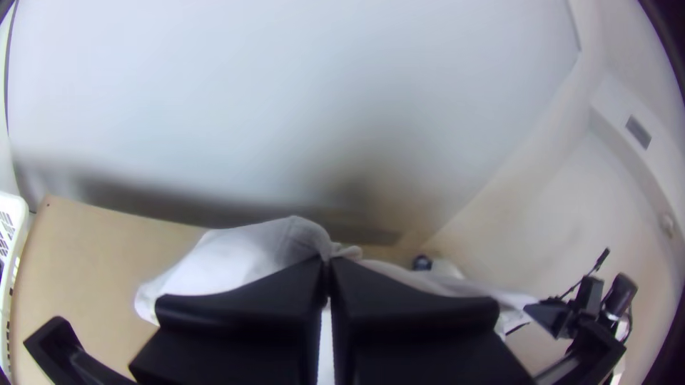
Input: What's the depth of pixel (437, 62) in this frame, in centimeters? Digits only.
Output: 50.7
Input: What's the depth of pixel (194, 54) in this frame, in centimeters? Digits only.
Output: 37.4
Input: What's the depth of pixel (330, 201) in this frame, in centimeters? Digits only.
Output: 77.7
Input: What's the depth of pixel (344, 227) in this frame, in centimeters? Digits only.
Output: 90.4
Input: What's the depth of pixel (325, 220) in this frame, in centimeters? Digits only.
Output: 84.4
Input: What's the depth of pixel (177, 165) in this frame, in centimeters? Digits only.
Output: 53.3
